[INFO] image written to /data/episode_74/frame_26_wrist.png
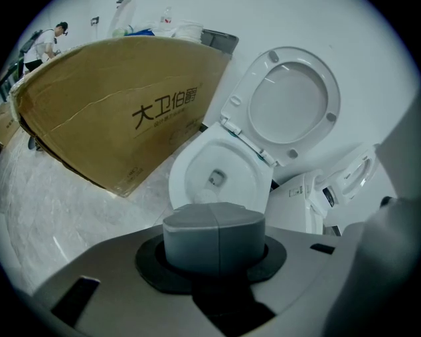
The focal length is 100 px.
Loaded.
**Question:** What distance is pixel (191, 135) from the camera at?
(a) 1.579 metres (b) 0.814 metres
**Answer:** b

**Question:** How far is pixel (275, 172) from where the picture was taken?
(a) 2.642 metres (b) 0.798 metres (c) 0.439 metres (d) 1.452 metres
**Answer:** b

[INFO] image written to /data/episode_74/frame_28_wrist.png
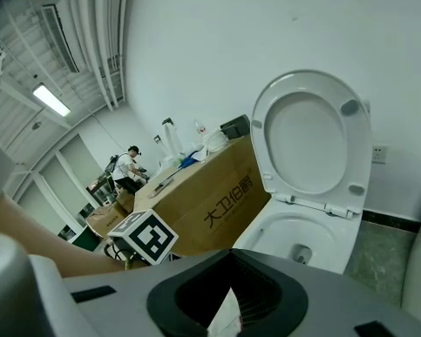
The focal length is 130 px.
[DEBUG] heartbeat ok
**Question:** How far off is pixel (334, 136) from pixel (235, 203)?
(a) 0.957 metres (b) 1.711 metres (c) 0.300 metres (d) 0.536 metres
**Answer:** d

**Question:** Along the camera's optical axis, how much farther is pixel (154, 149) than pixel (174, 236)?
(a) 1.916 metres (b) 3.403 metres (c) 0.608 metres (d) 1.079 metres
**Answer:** b

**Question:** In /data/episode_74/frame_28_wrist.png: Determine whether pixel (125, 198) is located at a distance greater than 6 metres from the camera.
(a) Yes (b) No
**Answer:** b

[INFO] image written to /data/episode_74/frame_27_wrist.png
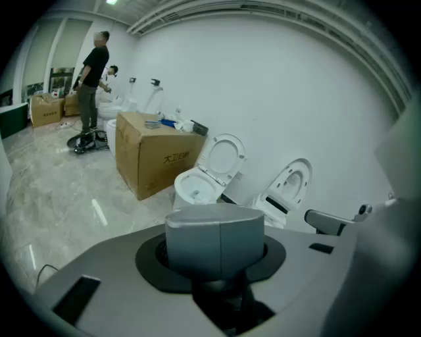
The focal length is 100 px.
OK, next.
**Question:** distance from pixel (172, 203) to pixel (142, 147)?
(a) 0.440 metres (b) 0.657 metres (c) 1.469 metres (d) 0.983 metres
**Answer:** b

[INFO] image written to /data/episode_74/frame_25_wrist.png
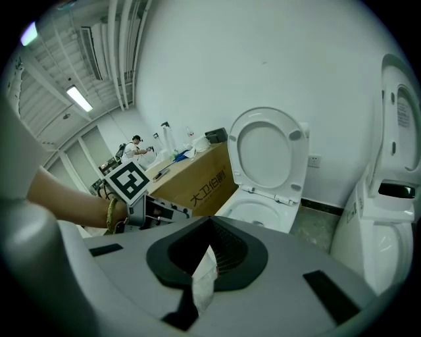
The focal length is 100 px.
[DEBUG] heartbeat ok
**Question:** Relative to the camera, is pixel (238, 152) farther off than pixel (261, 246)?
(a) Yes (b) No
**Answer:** a

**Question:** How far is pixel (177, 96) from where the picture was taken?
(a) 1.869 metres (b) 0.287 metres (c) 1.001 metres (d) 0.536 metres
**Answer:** c

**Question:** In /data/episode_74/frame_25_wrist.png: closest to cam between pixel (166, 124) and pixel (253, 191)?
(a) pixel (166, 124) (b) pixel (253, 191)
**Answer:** b

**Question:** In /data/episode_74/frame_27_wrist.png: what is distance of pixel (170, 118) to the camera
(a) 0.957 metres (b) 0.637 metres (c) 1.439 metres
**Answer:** a

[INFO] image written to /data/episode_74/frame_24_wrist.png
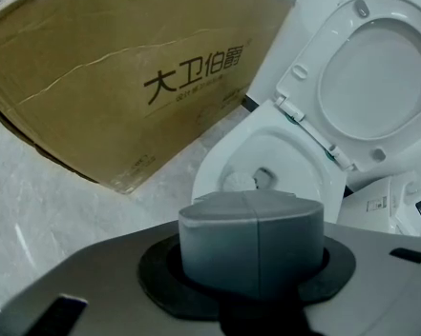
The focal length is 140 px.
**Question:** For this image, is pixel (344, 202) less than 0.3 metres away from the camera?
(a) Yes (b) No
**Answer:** b

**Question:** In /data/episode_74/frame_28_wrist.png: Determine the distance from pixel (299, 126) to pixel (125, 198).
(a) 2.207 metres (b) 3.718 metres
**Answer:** b

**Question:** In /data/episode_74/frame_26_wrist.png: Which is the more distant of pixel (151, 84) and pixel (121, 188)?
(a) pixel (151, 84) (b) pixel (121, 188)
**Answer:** b

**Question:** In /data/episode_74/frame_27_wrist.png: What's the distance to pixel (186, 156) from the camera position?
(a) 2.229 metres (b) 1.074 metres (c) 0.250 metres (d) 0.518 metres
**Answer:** b

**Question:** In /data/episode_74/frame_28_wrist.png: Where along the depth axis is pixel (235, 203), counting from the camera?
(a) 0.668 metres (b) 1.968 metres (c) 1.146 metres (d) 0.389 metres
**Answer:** a

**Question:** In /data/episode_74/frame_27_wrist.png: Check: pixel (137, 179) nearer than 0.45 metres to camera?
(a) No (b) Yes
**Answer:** a

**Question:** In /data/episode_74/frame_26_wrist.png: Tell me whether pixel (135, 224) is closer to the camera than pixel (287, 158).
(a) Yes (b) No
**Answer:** b

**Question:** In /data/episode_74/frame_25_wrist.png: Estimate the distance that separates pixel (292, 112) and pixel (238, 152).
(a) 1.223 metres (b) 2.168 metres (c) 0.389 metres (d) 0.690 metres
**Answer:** c

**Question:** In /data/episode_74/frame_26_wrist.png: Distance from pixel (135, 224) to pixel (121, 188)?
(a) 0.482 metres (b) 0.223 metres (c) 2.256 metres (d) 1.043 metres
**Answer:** b

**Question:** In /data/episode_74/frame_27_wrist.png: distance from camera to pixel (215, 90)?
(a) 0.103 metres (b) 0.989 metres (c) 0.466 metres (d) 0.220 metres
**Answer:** b

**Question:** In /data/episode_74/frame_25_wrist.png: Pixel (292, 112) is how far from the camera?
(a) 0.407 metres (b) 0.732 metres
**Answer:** a

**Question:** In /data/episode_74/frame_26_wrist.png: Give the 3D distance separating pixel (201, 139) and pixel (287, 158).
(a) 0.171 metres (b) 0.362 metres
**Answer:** b

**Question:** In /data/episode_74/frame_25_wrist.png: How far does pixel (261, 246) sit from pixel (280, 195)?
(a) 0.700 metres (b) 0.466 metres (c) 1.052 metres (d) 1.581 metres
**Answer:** b

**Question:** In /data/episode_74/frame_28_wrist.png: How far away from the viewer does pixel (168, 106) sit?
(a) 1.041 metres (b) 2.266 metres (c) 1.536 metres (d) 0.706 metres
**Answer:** c

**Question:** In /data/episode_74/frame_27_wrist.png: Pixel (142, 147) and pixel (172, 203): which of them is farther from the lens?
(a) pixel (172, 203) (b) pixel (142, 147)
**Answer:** a

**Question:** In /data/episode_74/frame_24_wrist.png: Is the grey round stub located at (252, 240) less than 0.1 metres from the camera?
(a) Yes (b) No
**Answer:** a

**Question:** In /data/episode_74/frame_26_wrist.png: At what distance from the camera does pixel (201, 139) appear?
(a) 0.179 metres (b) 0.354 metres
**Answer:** b

